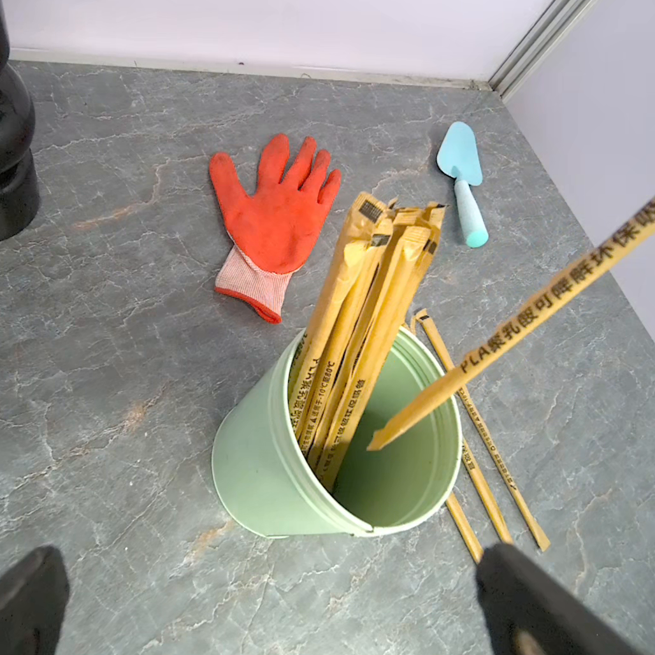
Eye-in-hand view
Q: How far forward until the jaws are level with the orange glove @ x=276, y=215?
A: About 38.1 centimetres along the axis.
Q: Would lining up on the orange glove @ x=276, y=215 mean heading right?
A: yep
